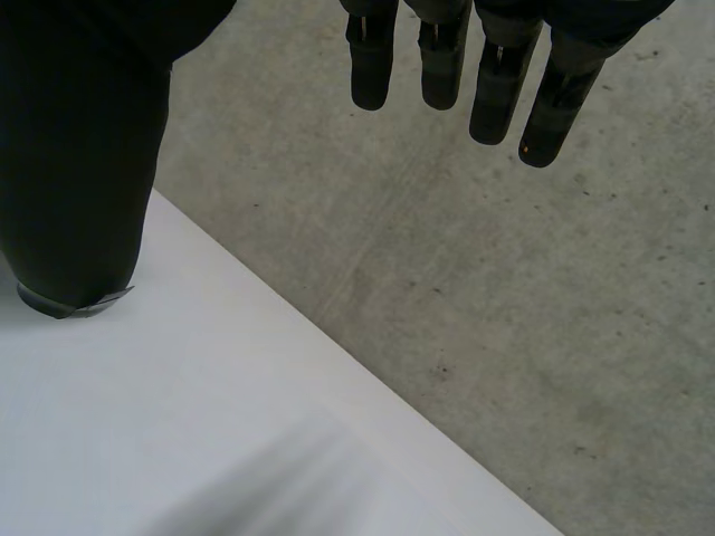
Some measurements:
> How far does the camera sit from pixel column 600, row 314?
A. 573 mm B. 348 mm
A
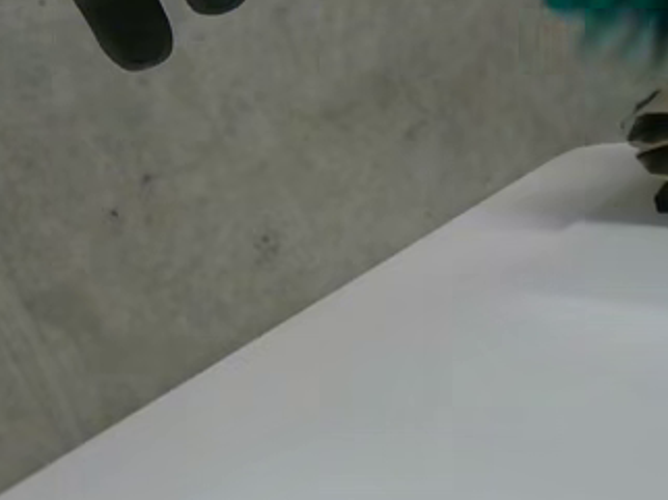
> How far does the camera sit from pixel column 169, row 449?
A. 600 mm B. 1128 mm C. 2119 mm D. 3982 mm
A
